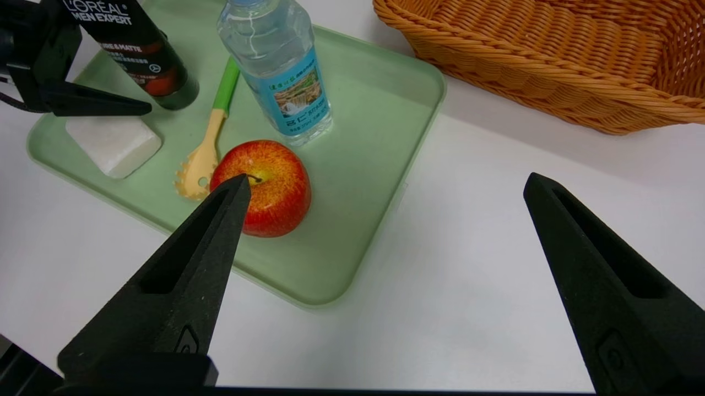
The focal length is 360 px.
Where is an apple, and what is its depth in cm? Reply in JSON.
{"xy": [260, 158], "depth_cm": 27.6}
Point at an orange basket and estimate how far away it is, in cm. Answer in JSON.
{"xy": [544, 40], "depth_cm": 36.5}
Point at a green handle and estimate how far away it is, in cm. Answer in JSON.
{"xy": [228, 81], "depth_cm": 37.6}
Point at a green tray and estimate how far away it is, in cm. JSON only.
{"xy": [385, 87], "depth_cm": 37.2}
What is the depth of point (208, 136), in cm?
35.2
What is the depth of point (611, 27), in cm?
36.5
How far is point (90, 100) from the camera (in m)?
0.30
